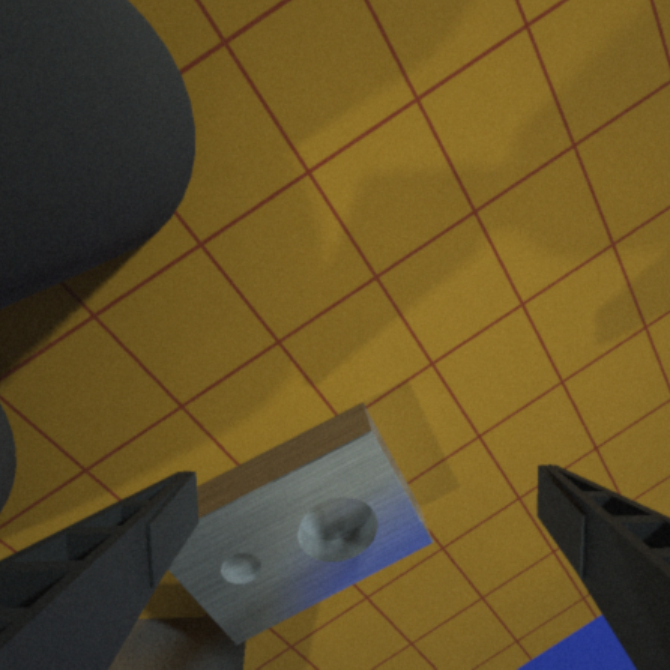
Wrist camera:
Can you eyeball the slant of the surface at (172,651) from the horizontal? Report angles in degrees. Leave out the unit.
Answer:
90
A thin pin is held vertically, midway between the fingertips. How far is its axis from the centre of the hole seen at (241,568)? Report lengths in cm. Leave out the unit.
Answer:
7
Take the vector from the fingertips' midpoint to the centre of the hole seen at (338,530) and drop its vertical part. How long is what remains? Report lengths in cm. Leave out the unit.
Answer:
4
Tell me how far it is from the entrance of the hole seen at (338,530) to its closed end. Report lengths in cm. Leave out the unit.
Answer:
1
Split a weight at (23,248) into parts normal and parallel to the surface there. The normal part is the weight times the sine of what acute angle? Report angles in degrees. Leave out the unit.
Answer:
0
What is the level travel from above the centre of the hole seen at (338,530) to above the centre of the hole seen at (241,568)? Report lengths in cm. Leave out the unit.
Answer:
4
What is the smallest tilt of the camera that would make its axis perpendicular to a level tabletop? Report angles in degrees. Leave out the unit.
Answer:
21
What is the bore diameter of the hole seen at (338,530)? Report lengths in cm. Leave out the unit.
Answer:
3
